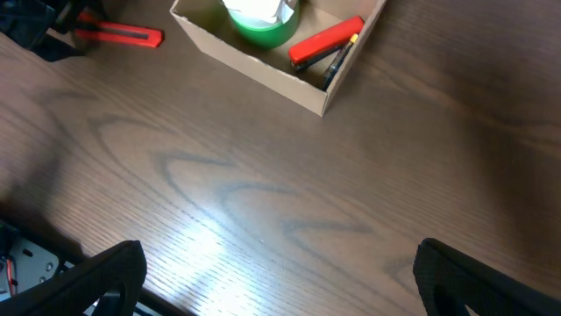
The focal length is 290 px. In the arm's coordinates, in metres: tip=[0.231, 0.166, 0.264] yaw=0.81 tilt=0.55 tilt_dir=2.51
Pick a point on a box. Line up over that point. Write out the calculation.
Box: at (199, 14)
Where the gripper would land: (295, 208)
Gap right in the image ≈ -0.114 m
Gap up in the image ≈ 0.230 m
Image right, in the arm's axes = (cos(yaw), sin(yaw)) = (cos(0.81), sin(0.81)) = (0.689, 0.724)
Image up, in the arm's axes = (-sin(yaw), cos(yaw)) = (-0.724, 0.689)
Move = gap right * image right + gap up * image up = -0.114 * (0.689, 0.724) + 0.230 * (-0.724, 0.689) = (-0.245, 0.076) m
New position = tip + move = (0.231, 0.166) + (-0.245, 0.076) = (-0.014, 0.242) m
Distance to move = sqrt((-0.245)^2 + 0.076^2) = 0.257 m
Lined up to begin with (within 0.02 m)? 0.257 >= 0.02, so no
